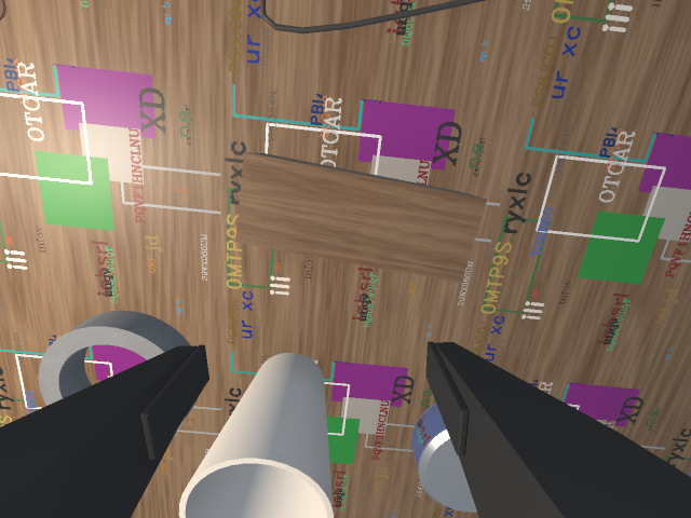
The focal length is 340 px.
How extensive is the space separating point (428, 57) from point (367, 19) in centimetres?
4.0

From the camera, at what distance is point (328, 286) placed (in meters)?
0.24

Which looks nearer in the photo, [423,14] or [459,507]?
[423,14]

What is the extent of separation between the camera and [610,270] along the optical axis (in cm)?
23.4

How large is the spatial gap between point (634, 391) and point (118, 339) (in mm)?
382

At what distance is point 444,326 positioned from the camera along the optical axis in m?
0.25

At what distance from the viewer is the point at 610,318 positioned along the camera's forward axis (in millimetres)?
245

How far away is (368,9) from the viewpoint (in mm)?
190

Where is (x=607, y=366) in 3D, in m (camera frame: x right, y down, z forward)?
(0.199, 0.082, 0.256)

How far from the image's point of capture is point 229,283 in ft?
0.78

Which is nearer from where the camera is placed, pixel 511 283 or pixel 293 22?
pixel 293 22

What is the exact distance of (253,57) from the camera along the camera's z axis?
0.648 feet

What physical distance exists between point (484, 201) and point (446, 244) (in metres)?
0.03

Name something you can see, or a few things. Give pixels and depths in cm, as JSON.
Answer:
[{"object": "cup", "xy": [272, 437], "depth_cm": 16.5}, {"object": "block", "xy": [356, 217], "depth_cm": 17.9}]

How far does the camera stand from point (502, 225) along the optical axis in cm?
22.5

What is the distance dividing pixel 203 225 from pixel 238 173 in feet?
0.14

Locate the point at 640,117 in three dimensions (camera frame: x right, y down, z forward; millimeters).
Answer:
(181, -87, 206)
